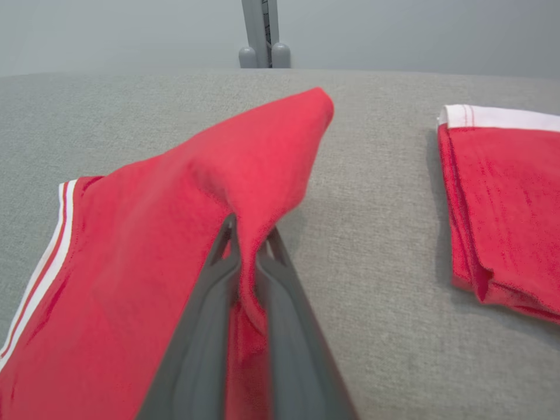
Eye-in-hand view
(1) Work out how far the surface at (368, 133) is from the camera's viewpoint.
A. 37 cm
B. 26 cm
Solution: B
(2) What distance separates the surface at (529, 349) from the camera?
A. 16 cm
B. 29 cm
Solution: A
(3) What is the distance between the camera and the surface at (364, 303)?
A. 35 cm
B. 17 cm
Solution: B
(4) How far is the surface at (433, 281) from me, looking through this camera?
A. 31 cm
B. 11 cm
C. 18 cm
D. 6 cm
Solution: C
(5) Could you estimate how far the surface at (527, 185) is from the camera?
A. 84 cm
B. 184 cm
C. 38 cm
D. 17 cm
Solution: D
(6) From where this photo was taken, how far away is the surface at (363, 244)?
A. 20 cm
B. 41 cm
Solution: A
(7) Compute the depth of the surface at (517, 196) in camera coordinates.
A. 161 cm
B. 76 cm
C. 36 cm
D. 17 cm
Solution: D
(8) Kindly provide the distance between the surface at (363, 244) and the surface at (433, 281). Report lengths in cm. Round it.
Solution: 4 cm
